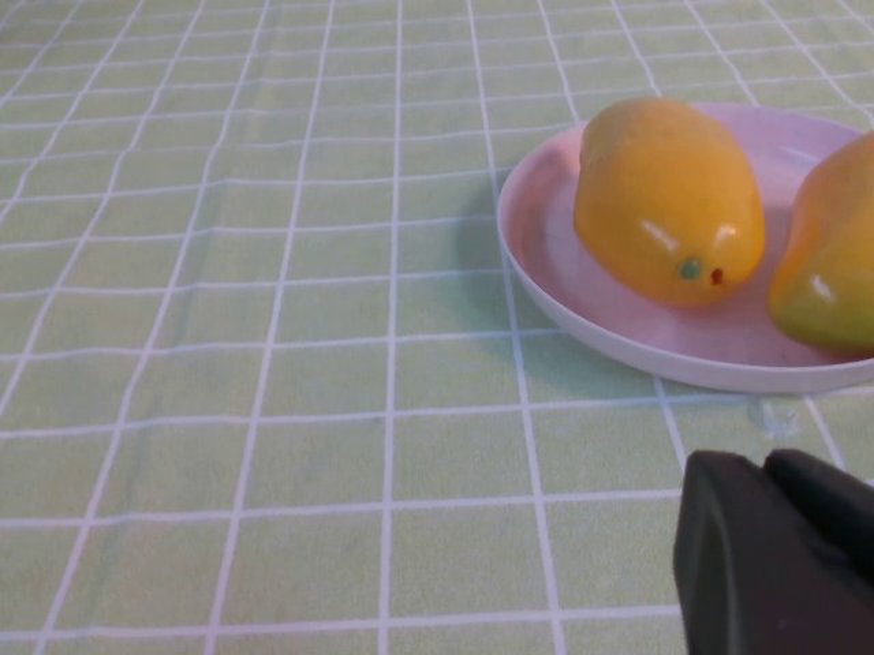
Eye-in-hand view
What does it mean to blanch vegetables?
Boil them briefly, then cool them in ice water.
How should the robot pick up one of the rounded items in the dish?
Open the fingers wide, grip it gently around its sides, and lift it straight up so it doesn't roll or knock its neighbour.
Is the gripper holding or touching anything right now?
No, the gripper doesn't appear to be holding or touching anything.
What depth would a depth sensor at the camera report for the pink plate at <546, 258>? Answer in m.
0.355 meters
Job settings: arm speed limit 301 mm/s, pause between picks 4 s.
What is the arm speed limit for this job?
The arm speed limit is 301 mm/s.
width of the fruit at <669, 198>? Answer in m.
0.067 meters
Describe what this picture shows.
Two yellow-orange fruit-like objects sit in a shallow pink dish on a pale green surface with a grid of white lines, with dark gripper fingers at the lower right.
